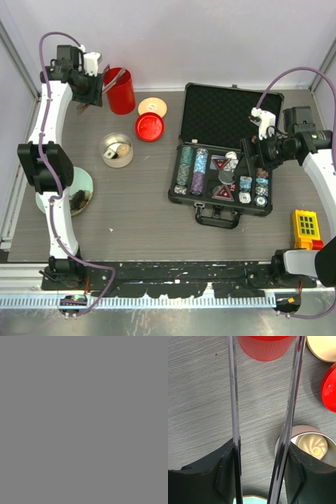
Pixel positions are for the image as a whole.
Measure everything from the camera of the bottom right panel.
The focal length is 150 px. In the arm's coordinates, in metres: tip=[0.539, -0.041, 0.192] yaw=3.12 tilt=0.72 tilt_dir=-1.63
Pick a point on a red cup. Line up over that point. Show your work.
Red cup: at (265, 348)
Where the gripper would land: (259, 417)
Error right in the image ≈ 0.008 m
Error up in the image ≈ 0.103 m
Image right, in the arm's axes = (cos(yaw), sin(yaw)) = (cos(3.12), sin(3.12)) = (-1.000, 0.022)
Image up, in the arm's axes = (-sin(yaw), cos(yaw)) = (-0.022, -1.000)
Move = error right × image right + error up × image up = 0.008 × (-1.000, 0.022) + 0.103 × (-0.022, -1.000) = (-0.010, -0.103) m
Target = tip + move = (0.539, -0.041) + (-0.010, -0.103) = (0.529, -0.144) m
Distance to move = √((-0.010)² + (-0.103)²) = 0.103 m
Lined up before moving (within 0.02 m)? 0.103 ≥ 0.02, so no
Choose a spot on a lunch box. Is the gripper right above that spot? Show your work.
Lunch box: at (334, 448)
Where the gripper would land: (259, 417)
Error right in the image ≈ 0.138 m
Error up in the image ≈ -0.052 m
Image right, in the arm's axes = (cos(yaw), sin(yaw)) = (cos(3.12), sin(3.12)) = (-1.000, 0.022)
Image up, in the arm's axes = (-sin(yaw), cos(yaw)) = (-0.022, -1.000)
Move = error right × image right + error up × image up = 0.138 × (-1.000, 0.022) + (-0.052) × (-0.022, -1.000) = (-0.137, 0.055) m
Target = tip + move = (0.539, -0.041) + (-0.137, 0.055) = (0.402, 0.014) m
Distance to move = √((-0.137)² + 0.055²) = 0.148 m
Lined up (within 0.02 m)? 0.148 ≥ 0.02, so no
